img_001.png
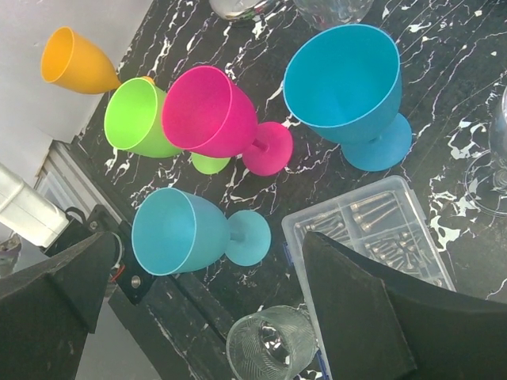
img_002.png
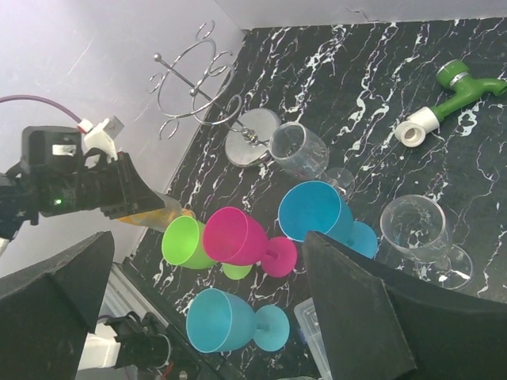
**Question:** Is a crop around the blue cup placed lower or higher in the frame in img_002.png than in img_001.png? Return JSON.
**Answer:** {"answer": "lower"}

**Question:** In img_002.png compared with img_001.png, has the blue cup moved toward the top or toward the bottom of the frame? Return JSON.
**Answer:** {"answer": "toward the bottom"}

